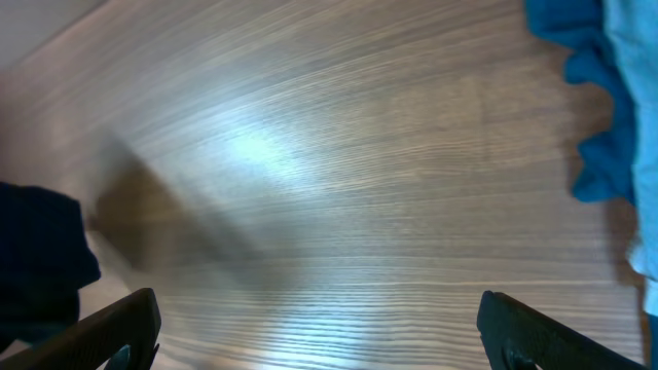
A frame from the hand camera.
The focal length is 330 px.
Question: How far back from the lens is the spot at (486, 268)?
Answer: 35.4 cm

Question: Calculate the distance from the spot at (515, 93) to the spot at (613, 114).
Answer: 7.9 cm

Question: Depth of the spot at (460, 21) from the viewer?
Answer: 33.6 cm

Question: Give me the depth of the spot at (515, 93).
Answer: 32.3 cm

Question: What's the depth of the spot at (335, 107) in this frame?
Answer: 40.5 cm

